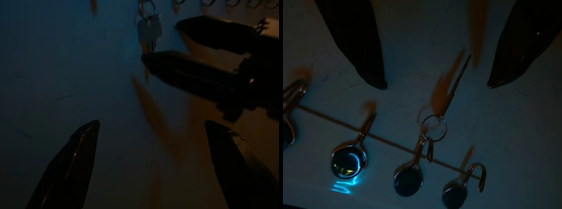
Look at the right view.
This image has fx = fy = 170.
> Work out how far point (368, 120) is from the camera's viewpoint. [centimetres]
11.7 centimetres
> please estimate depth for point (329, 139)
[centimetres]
11.3 centimetres
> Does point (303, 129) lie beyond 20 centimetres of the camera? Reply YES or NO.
NO
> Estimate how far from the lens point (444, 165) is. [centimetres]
14.2 centimetres
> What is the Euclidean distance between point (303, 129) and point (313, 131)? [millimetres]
5 millimetres
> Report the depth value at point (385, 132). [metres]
0.122 metres
